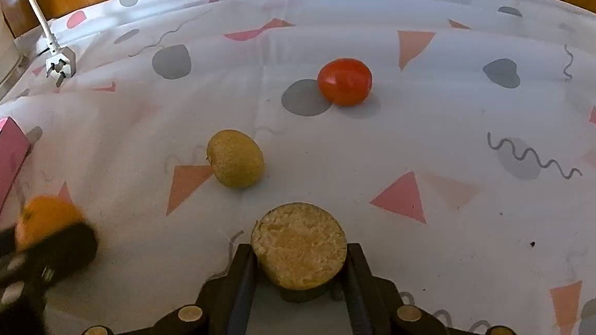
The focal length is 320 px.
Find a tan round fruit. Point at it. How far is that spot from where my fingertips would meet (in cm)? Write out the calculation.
Where the fingertips would meet: pixel (301, 254), depth ≈ 12.9 cm
Tan round fruit: pixel (300, 245), depth ≈ 10.5 cm
Ahead = object depth - fingertip depth = 10.5 - 12.9 = -2.4 cm
Right of the fingertips ≈ 0.0 cm
Down from the fingertips ≈ -1.0 cm
Total distance = √(ahead² + right² + down²) = √((-2.4)² + 0.0² + (-1.0)²) = 2.6 cm
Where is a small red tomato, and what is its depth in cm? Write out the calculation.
Position in the image: (343, 81)
Edge pixels: (317, 82), (371, 82)
Size in the image = 371 - 317 = 54 px
Real size ≈ 3.0 cm
Distance = focal length × real size / size in the image = 320 × 3.0 / 54 = 17.8 cm
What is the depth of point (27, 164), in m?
0.169
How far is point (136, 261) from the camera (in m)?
0.125
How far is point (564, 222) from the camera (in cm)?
11.6
